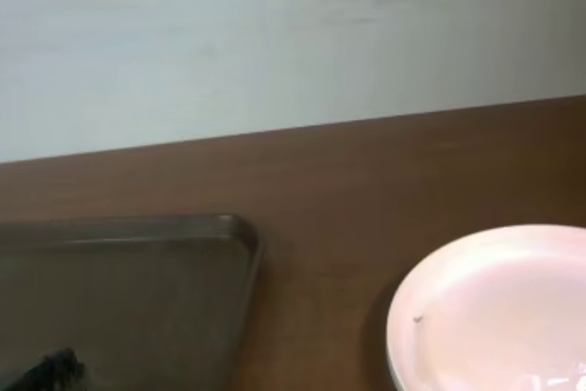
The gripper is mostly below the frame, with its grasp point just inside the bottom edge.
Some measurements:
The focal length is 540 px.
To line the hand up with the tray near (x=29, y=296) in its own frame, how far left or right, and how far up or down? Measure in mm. left by 229 and down by 171
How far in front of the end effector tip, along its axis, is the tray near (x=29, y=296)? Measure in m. 0.250
